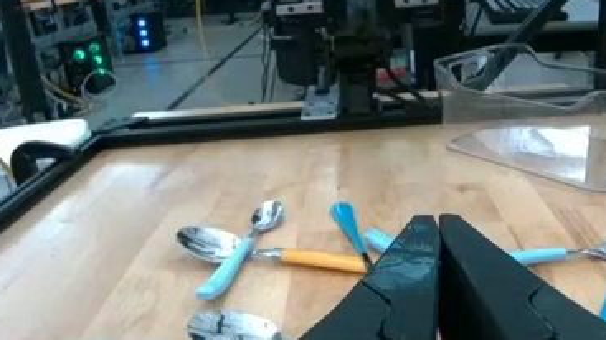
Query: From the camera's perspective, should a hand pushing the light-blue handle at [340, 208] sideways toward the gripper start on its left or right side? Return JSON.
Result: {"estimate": "left"}
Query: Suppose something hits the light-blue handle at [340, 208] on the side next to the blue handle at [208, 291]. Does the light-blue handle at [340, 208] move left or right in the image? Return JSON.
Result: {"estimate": "right"}
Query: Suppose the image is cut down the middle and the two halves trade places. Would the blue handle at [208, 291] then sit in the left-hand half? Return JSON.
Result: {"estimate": "no"}
